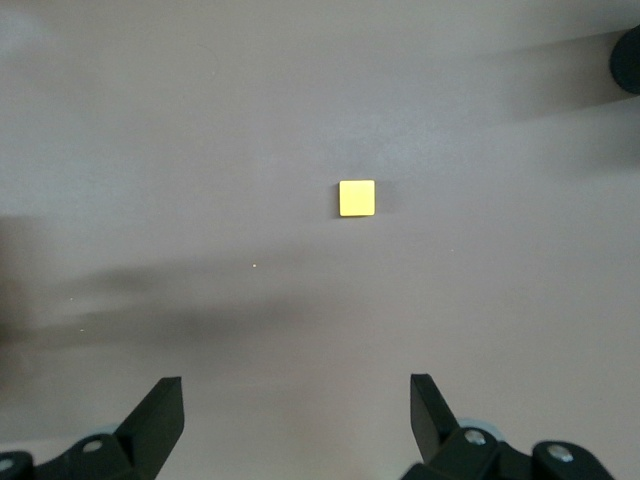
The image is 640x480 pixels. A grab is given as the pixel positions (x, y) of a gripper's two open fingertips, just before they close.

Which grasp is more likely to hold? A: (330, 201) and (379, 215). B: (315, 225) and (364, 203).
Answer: A

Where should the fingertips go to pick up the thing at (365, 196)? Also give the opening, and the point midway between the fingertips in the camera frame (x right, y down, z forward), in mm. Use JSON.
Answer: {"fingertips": [[334, 198], [377, 197]], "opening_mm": 66, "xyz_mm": [50, -66, 585]}

